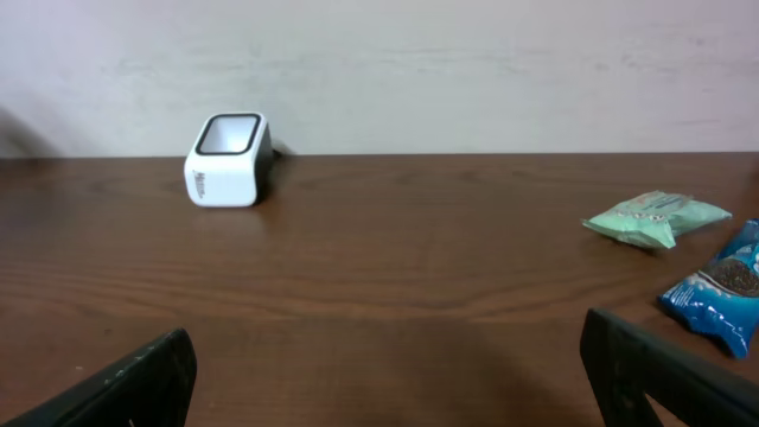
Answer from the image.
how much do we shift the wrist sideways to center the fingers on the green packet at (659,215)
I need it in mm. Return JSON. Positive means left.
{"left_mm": -274}
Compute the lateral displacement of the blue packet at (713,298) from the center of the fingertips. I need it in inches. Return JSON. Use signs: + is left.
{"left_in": -10}
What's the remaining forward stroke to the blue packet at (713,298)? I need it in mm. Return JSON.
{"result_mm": 167}
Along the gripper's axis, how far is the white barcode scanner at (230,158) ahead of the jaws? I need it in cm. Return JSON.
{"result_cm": 36}
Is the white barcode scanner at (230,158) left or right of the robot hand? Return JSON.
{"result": "left"}
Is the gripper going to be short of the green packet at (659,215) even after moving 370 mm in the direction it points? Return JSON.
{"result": false}
